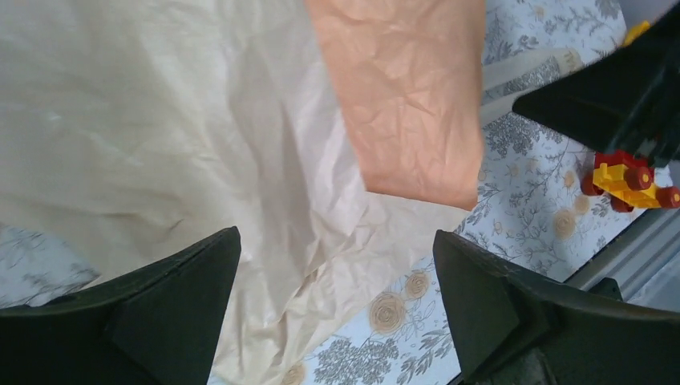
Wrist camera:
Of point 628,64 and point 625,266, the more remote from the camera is point 625,266.
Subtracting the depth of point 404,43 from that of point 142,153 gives -57 mm.
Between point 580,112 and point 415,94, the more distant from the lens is point 415,94.
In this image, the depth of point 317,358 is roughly 309 mm.
